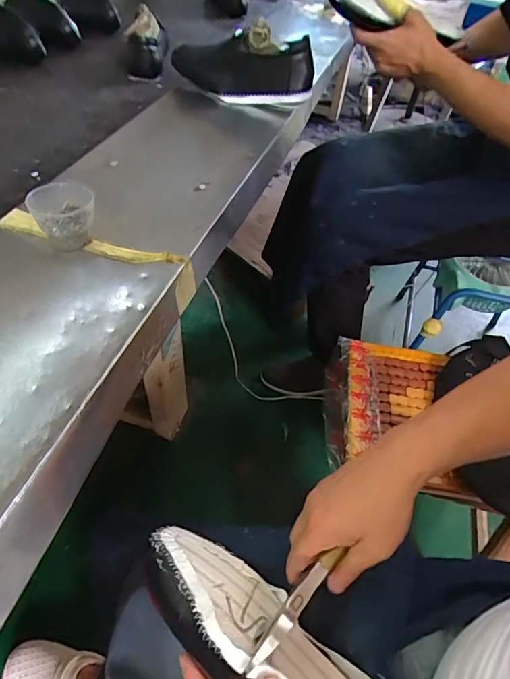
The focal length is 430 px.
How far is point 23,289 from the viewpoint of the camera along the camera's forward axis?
0.416 m

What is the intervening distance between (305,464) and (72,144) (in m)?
0.832

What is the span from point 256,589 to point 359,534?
0.107 metres

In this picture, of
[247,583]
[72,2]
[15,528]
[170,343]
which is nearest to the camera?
[15,528]

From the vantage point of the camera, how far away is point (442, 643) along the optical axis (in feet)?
1.161

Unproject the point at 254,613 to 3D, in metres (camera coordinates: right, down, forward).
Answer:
(0.000, 0.226, 0.355)

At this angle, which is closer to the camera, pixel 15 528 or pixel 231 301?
pixel 15 528

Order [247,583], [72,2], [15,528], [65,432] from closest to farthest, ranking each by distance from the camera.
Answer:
[15,528]
[65,432]
[247,583]
[72,2]

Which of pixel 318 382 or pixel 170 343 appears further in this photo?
pixel 318 382

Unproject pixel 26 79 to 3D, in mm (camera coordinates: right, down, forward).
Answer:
(-457, -522, 864)

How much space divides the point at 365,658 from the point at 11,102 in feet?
3.151

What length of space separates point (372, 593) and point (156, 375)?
55.0 centimetres

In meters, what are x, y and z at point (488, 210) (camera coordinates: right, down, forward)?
(0.392, -0.217, 0.724)

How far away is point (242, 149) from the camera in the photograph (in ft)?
2.111

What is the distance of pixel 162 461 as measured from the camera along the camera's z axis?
1.017 meters

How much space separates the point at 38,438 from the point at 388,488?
0.278 meters

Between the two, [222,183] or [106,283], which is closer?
[106,283]

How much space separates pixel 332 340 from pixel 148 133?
656 millimetres

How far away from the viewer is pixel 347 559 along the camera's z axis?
0.358 metres

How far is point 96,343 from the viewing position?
15.25 inches

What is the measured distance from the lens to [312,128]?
202.3cm

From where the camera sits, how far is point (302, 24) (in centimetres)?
123.5

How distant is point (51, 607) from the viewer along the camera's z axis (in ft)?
2.748
